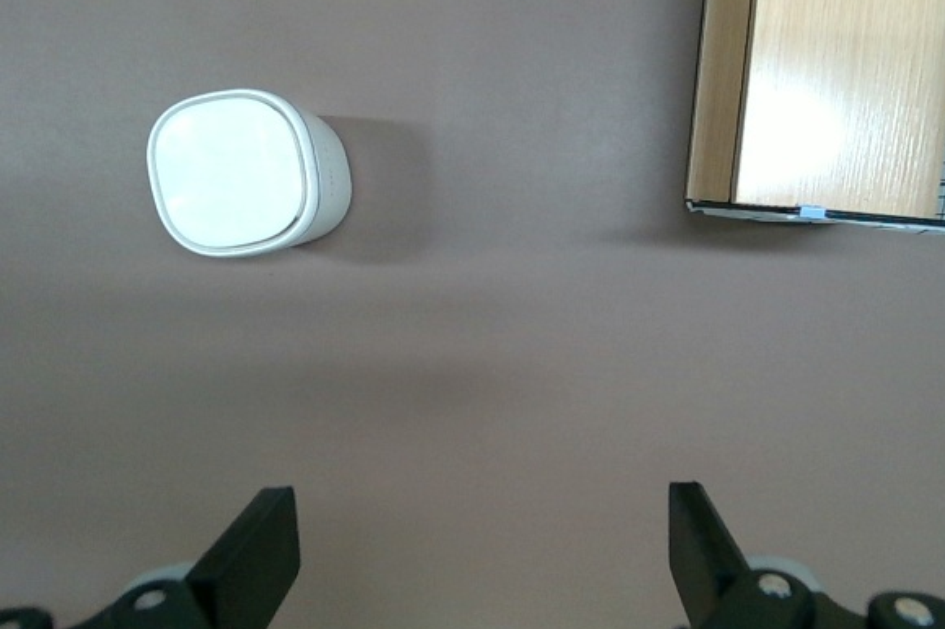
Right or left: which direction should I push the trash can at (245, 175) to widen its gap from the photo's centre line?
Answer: left
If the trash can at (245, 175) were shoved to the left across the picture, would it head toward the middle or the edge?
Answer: the edge
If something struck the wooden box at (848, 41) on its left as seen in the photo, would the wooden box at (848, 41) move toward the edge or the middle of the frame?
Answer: the edge
